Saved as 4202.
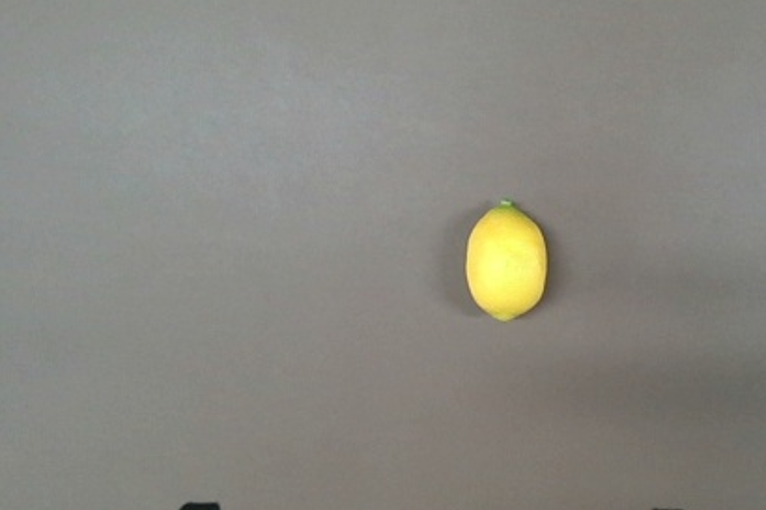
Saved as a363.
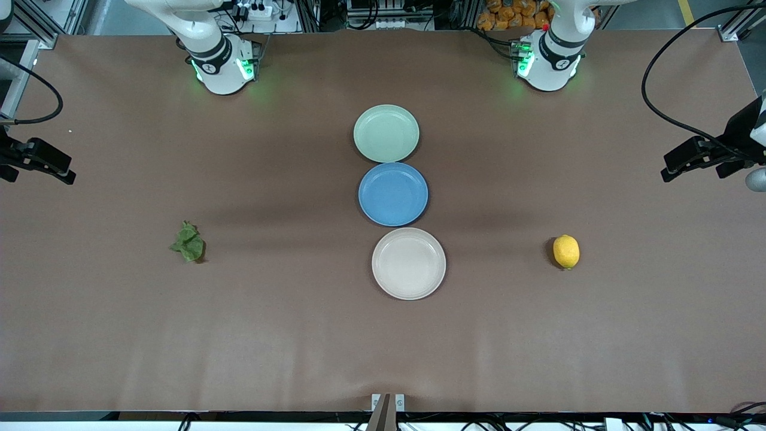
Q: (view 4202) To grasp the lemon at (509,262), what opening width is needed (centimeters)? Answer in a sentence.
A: I'd estimate 7.5 centimetres.
